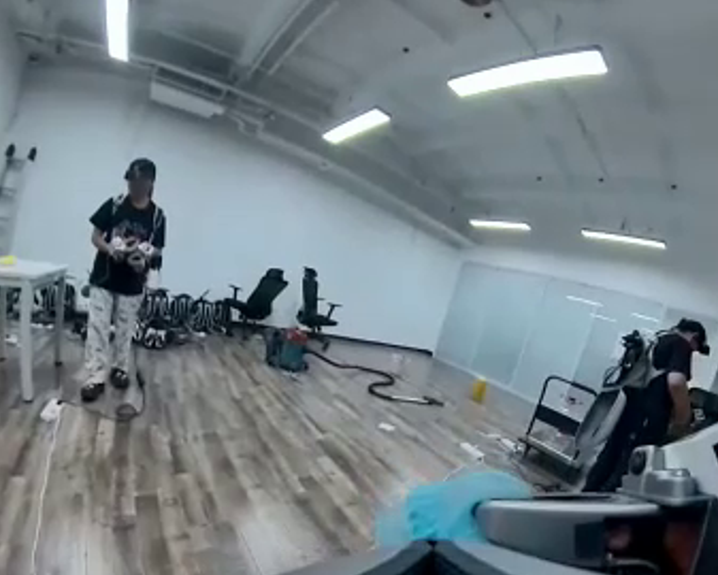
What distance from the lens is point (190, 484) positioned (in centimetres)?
127.7

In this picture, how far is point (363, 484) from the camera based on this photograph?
1.593 m

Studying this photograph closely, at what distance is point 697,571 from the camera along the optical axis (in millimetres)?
58

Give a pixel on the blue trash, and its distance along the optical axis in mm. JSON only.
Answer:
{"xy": [439, 512], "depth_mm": 160}

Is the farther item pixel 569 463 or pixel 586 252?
pixel 586 252

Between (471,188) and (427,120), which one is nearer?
(427,120)

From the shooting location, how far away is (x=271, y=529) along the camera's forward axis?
3.630 feet

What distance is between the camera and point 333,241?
560.3 centimetres

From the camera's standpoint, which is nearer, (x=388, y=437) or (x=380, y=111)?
(x=388, y=437)

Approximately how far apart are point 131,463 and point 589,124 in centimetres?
498.4

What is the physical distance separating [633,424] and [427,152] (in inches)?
196.99

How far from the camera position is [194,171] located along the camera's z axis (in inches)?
175.34

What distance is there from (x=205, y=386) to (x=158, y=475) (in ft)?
4.105

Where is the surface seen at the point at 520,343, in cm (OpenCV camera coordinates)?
(298.6, 94.4, 541.7)

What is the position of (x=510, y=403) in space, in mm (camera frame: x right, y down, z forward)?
(2366, 1754, 4424)

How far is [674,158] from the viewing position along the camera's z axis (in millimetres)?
2765

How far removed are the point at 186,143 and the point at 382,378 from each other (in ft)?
13.614

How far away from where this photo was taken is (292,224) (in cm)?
524.4
